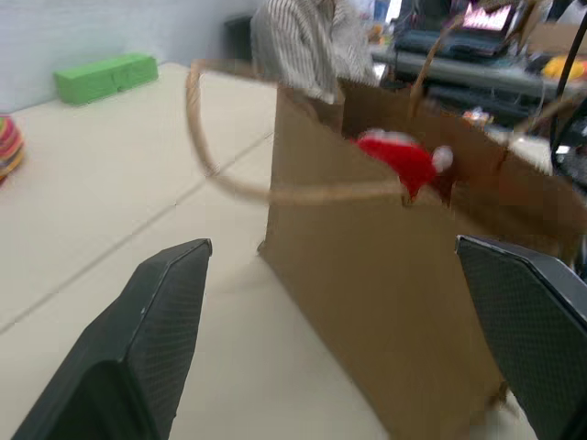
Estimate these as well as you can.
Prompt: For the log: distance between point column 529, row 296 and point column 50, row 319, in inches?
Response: The distance is about 12.3 inches.

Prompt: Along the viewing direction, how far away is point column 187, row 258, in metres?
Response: Looks like 0.084 metres.

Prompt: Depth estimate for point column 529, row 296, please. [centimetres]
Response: Roughly 7.0 centimetres.

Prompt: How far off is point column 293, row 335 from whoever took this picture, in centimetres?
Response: I'd say 27.8 centimetres.

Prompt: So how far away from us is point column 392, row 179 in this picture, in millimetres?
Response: I'd estimate 178 millimetres.

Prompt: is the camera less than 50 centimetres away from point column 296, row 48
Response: nope

